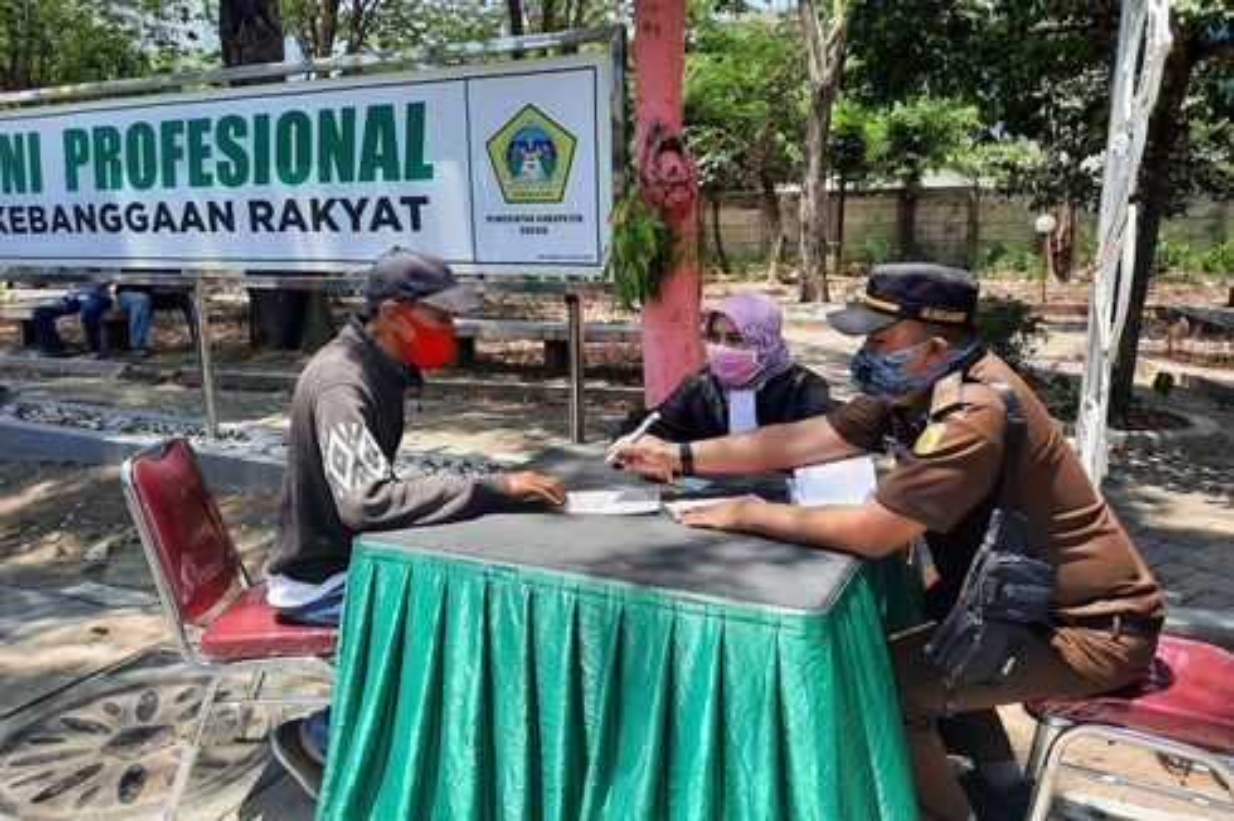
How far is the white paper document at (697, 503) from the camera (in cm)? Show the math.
Edge pixels: (669, 513), (754, 494)
Real size ≈ 20.9 cm
Size in the image = √((754 − 669)² + (513 − 494)²) = 87 px
Focal length ≈ 1060 px
Distance from the camera = focal length × real size / size in the image = 1060 × 20.9 / 87 = 254.6 cm
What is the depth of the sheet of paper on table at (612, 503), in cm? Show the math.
Edge pixels: (565, 501), (660, 501)
Real size ≈ 23.4 cm
Size in the image = 660 − 565 = 95 px
Distance from the camera = focal length × real size / size in the image = 1060 × 23.4 / 95 = 261.1 cm
